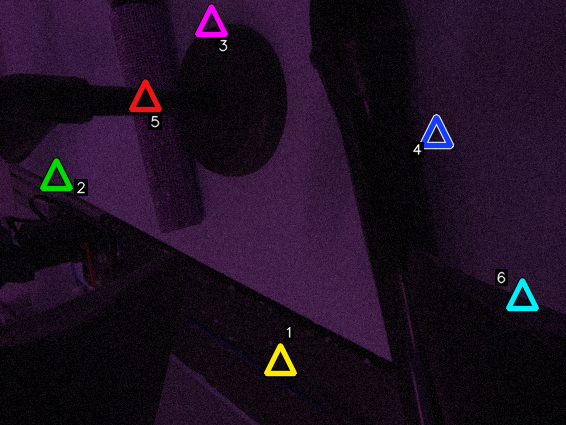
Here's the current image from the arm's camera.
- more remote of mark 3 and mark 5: mark 3
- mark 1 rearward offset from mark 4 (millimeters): 115
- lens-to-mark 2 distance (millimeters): 571
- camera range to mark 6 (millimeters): 180
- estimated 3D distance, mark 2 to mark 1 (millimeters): 459
